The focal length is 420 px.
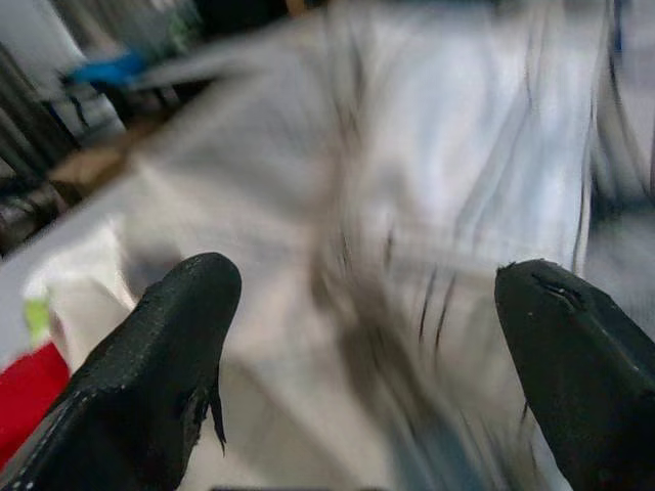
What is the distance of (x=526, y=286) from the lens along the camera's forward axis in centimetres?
8.7

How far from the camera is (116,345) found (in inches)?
2.56

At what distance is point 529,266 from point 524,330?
0.57 inches

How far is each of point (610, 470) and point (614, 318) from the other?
0.079ft

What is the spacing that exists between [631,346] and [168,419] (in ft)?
0.246

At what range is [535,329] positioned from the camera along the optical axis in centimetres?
8.2

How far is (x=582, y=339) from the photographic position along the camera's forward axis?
0.223 ft

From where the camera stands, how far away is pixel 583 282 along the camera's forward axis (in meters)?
0.080

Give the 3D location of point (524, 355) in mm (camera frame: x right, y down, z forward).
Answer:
(42, 24, 87)

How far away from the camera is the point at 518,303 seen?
0.294ft

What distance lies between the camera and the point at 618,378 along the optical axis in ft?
0.199

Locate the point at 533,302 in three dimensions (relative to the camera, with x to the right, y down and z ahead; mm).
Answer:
(42, 12, 84)

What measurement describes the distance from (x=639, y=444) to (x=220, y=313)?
0.075 metres

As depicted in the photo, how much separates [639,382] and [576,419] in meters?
0.015

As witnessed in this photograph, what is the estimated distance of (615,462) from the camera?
64 mm

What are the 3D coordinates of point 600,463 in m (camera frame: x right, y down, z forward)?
(0.044, 0.036, 0.066)

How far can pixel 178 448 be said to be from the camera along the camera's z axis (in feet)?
0.225
